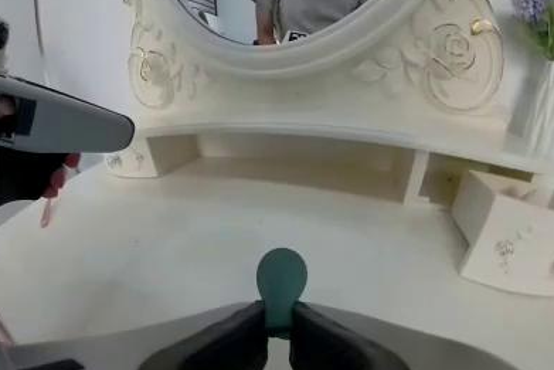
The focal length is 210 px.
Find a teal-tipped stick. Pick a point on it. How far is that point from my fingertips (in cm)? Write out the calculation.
Where the fingertips would meet: at (269, 297), depth ~ 10.7 cm
Teal-tipped stick: at (282, 277), depth ~ 11.2 cm
Ahead = object depth - fingertip depth = 11.2 - 10.7 = 0.5 cm
Right of the fingertips ~ 0.7 cm
Down from the fingertips ~ -1.0 cm
Distance = sqrt(ahead**2 + right**2 + down**2) = sqrt(0.5**2 + 0.7**2 + (-1.0)**2) = 1.3 cm
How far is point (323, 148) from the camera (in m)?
0.337
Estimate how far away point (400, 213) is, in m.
0.229
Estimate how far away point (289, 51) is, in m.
0.272
